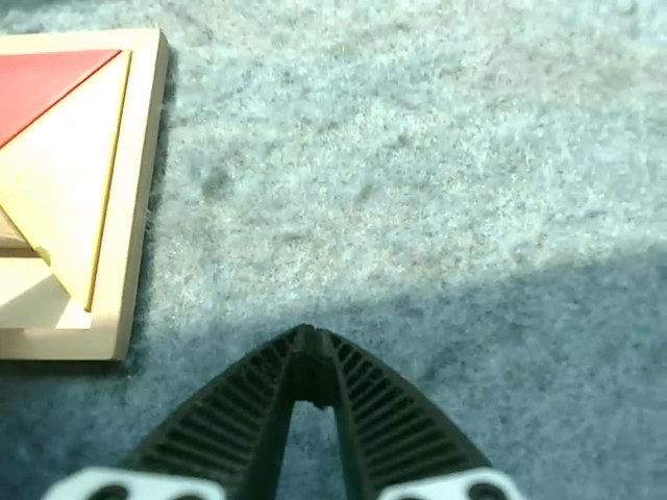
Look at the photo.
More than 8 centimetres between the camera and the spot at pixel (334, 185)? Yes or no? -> yes
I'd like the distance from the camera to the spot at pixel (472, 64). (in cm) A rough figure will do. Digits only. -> 17
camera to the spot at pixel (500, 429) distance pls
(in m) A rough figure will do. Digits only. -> 0.14
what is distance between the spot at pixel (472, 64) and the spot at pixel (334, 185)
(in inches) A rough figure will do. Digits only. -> 3
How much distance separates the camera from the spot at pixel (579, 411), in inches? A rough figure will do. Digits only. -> 5
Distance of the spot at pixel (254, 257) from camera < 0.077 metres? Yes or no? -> no
